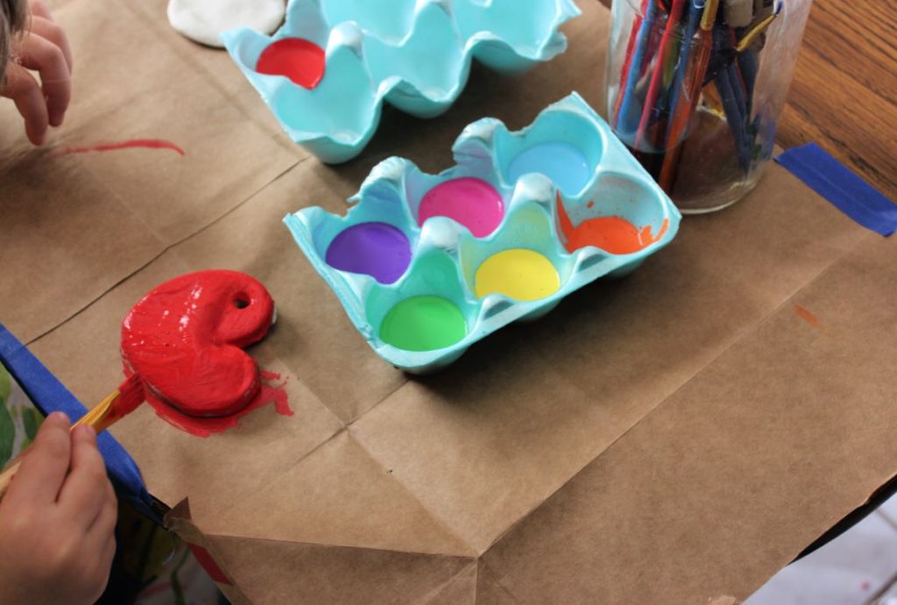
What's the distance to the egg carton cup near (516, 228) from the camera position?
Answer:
The egg carton cup near (516, 228) has a depth from the camera of 63.6cm.
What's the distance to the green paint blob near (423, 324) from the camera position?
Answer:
The green paint blob near (423, 324) has a depth from the camera of 62.5cm.
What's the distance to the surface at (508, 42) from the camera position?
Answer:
The surface at (508, 42) has a depth from the camera of 69.8cm.
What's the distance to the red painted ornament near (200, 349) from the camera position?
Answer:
The red painted ornament near (200, 349) has a depth from the camera of 61.8cm.
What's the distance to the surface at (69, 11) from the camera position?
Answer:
The surface at (69, 11) has a depth from the camera of 73.7cm.
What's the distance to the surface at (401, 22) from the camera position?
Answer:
The surface at (401, 22) has a depth from the camera of 71.4cm.
